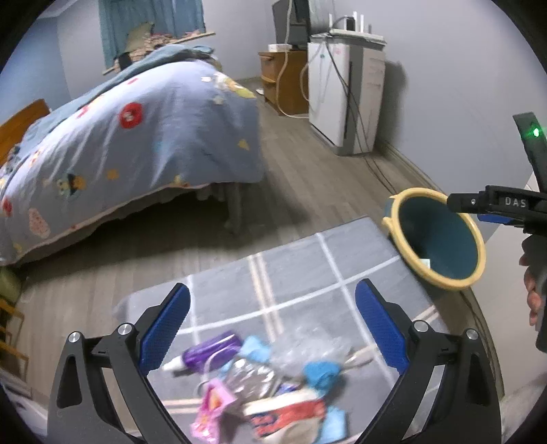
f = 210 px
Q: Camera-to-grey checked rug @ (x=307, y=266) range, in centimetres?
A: 35.3
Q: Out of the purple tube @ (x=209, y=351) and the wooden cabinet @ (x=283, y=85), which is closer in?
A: purple tube
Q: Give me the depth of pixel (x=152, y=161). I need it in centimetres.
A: 49.4
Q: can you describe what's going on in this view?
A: it's a bedroom with a wood-look floor, a bed under a patterned quilt and a small white fridge-like unit by the wall. a pile of crumpled wrappers and plastic sits on a checked rug between the gripper's dark jaws, with a yellow-rimmed round tub nearby. a hand at the right edge is holding another black gripper-like device.
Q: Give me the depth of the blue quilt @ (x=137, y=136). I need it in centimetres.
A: 44.6
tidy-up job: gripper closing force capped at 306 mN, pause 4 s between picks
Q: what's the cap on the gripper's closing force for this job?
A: the closing force is capped at 306 mN.
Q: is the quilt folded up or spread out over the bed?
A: it's spread out over the bed and hangs down the side.
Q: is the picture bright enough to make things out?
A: yes, the room is evenly lit and most things are easy to see.
